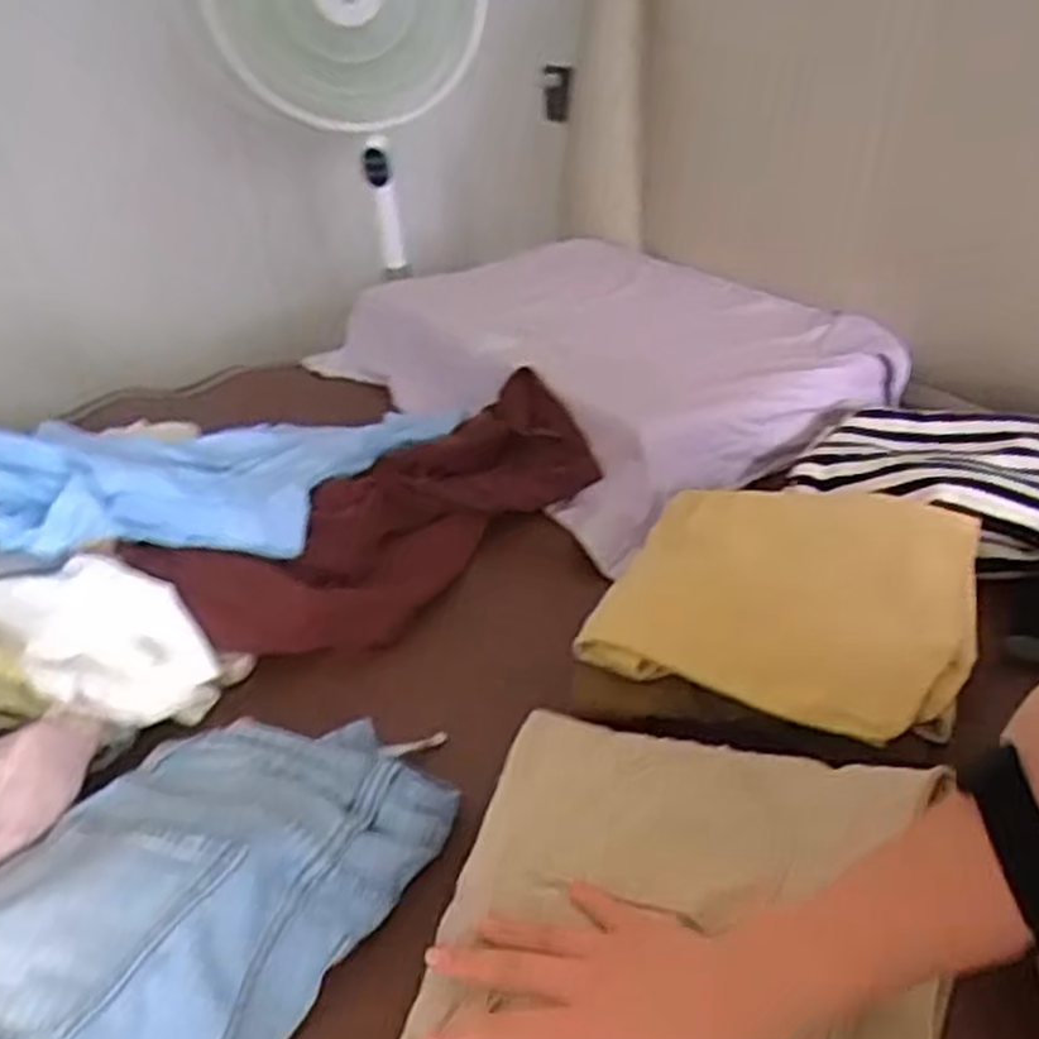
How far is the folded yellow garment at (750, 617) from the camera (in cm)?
71.5
